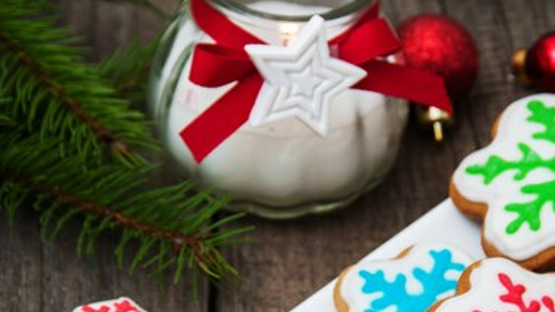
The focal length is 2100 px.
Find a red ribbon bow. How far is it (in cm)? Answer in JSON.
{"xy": [250, 79], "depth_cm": 68.5}
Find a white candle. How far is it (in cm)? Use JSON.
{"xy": [282, 143], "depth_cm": 69.6}
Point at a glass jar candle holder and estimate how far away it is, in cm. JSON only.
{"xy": [281, 69], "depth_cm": 67.3}
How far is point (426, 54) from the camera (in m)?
0.744
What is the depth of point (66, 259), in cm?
71.6
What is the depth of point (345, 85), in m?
0.682
